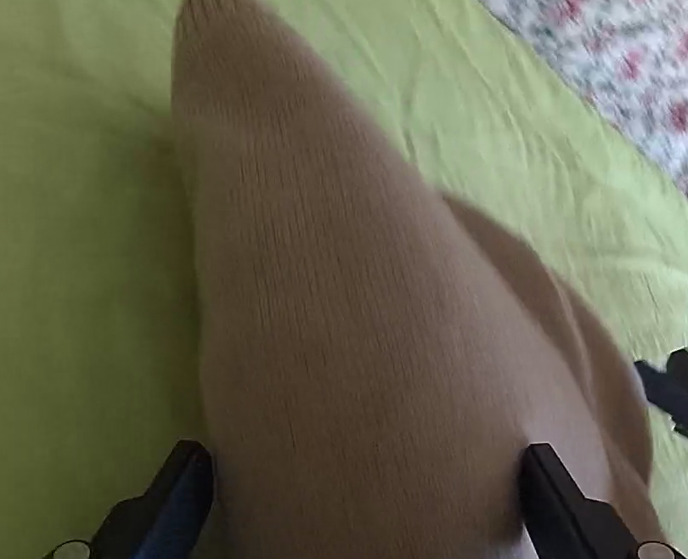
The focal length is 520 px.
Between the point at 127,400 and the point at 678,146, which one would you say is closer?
the point at 127,400

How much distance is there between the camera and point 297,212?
0.129m

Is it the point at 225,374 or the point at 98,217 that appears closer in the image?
the point at 225,374

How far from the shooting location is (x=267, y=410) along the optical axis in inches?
4.47

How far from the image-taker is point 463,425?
4.26 inches

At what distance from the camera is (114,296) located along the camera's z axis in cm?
15.8

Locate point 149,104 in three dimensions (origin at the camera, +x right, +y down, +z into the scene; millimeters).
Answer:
(-85, -77, 210)

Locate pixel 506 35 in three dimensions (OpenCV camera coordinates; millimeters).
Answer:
(164, -254, 481)

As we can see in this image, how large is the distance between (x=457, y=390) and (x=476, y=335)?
1.8 cm

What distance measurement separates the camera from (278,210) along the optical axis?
5.15 inches

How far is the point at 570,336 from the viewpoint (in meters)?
0.222

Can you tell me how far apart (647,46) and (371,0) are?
1.351ft

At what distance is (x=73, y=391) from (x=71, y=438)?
0.047 ft

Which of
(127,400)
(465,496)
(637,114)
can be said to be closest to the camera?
(465,496)

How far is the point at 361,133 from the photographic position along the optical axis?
0.145 m

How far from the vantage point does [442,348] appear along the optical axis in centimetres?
11.6

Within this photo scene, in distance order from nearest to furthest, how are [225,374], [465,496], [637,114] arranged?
[465,496] < [225,374] < [637,114]

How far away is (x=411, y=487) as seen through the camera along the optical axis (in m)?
0.100

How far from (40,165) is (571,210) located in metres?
0.463

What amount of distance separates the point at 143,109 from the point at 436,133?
0.227m

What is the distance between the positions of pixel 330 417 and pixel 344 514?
2.1cm

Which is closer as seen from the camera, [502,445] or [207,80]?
[502,445]

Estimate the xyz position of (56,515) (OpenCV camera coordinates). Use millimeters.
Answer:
(-76, 60, 112)
